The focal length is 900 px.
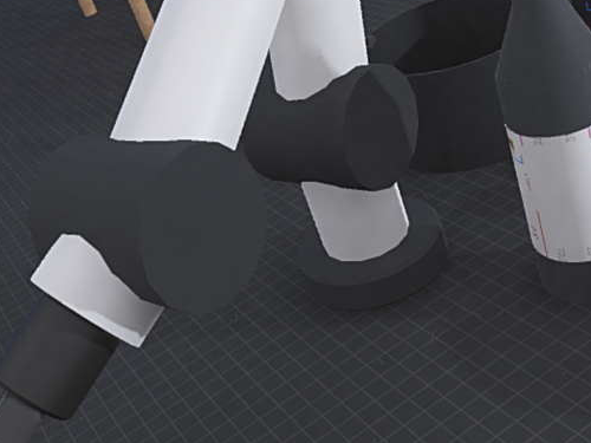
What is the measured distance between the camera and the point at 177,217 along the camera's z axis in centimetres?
50.6

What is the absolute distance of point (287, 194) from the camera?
3.287 feet

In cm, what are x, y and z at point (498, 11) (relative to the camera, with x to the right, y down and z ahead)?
(22.4, -23.3, 100.9)

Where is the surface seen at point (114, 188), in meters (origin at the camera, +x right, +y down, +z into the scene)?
(-0.103, -0.019, 0.507)

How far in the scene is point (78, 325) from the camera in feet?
1.706

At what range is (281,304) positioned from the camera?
2.729 feet

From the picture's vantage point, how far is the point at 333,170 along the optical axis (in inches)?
28.10

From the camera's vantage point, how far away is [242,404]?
73.3 centimetres

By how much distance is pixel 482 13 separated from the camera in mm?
1021

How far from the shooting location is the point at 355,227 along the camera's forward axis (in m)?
0.769

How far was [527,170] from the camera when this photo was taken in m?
0.663

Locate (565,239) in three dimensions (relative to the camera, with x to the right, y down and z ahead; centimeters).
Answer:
(20.0, 1.3, 67.9)
